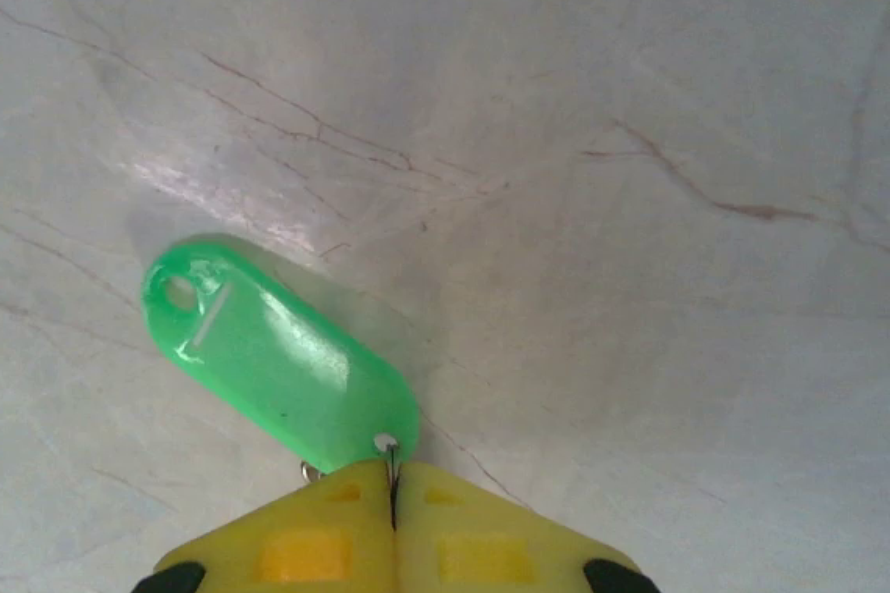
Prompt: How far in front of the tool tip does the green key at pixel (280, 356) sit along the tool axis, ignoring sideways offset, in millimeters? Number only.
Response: 12

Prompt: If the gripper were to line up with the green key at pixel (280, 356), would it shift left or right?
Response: left

